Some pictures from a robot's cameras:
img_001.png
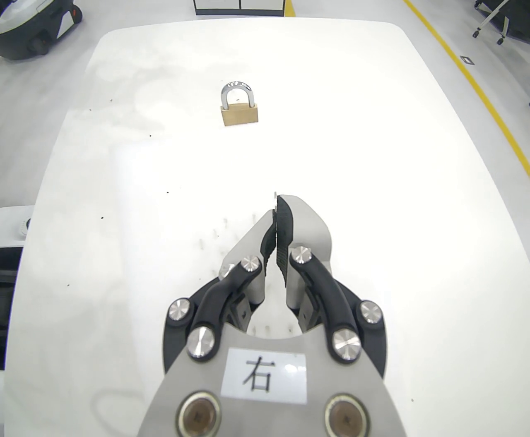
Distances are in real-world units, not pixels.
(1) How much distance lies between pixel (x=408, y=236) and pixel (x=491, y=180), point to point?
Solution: Approx. 158 millimeters.
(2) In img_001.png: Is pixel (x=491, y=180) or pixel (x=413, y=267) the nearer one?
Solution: Pixel (x=413, y=267).
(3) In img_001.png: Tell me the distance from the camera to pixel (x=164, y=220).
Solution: Approx. 212 millimeters.
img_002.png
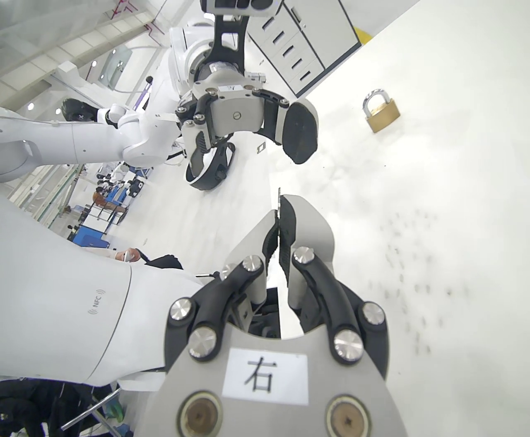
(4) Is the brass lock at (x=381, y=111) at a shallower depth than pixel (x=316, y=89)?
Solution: Yes.
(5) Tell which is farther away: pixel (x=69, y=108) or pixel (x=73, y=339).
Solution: Pixel (x=69, y=108).
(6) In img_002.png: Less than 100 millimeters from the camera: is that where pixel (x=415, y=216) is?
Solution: No.
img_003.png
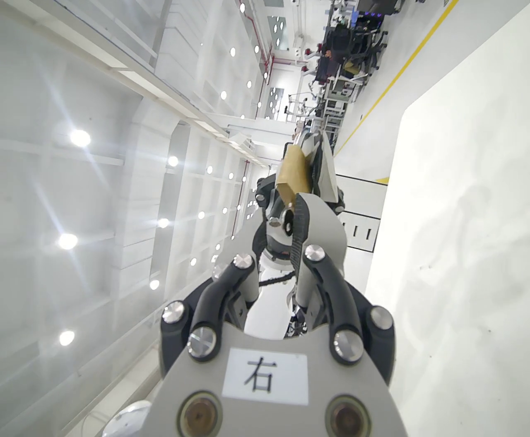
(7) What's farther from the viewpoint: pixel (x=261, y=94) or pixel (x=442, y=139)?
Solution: Pixel (x=261, y=94).
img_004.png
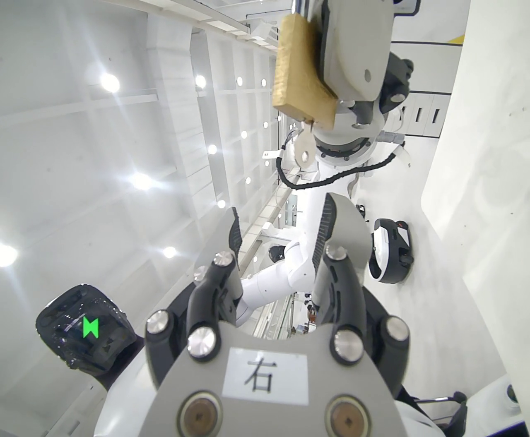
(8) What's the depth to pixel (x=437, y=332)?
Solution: Approx. 1209 millimeters.
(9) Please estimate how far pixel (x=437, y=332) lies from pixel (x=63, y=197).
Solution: Approx. 5677 millimeters.
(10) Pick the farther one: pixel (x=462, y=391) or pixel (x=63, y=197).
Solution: Pixel (x=63, y=197).
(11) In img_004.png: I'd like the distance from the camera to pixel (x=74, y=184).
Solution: Approx. 3611 millimeters.
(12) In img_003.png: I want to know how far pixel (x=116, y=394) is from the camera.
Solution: Approx. 3322 millimeters.
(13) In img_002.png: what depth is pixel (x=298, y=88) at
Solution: Approx. 1974 millimeters.
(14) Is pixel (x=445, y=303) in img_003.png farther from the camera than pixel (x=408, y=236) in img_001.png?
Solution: Yes.
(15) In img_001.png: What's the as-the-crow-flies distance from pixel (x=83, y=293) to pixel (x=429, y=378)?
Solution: Approx. 340 millimeters.
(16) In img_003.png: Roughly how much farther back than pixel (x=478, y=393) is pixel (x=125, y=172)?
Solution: Approx. 3171 millimeters.
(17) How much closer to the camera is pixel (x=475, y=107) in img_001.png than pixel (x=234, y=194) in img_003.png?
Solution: 5544 millimeters.
